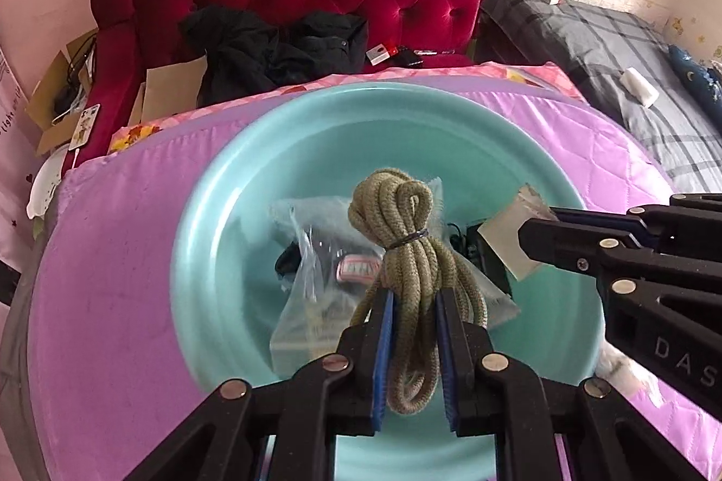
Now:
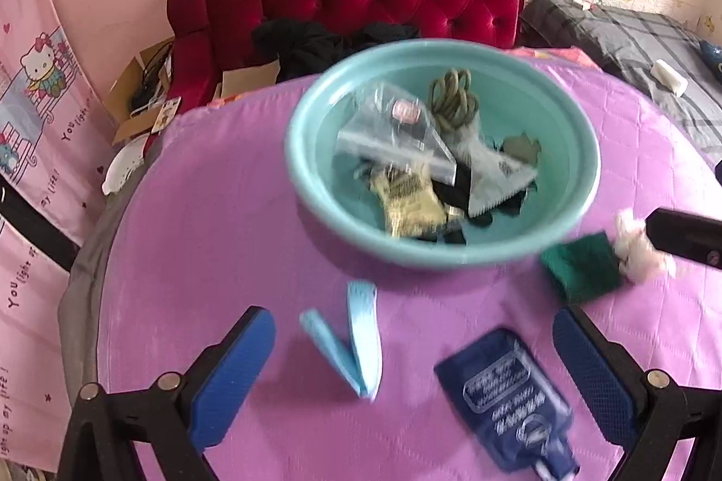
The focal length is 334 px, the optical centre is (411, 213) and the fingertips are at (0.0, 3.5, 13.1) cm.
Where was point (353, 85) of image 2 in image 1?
[263, 163]
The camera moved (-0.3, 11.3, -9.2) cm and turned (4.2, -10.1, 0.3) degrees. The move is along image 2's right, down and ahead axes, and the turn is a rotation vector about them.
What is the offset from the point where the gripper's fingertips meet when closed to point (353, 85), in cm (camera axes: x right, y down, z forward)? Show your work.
In image 1: (263, 163)
Lens distortion: small
Corrected for the turn = (263, 163) rotated by (-4.2, 10.1, -0.3) degrees = (330, 191)
Disparity in y = 191 - 85 = 106 px
Pixels from centre = 191 - 213 = -22 px
Depth = (focal length * move down - pixels from centre * move ahead) / disparity = (334 * 11.3 - (-22) * (-9.2)) / 106 = (3774.2 - 202.4) / 106 = 3571.8 / 106 = 33.7 cm
Right of the camera ~ -6.1 cm
Down from the camera ~ -13.7 cm
From the fingertips = (right, down, depth) - fingertips = (-6.1, -13.7, 33.7) - (0.0, 3.5, 13.1) = (-6.1, -17.2, 20.6) cm
Would the fingertips close on that exact spot? no
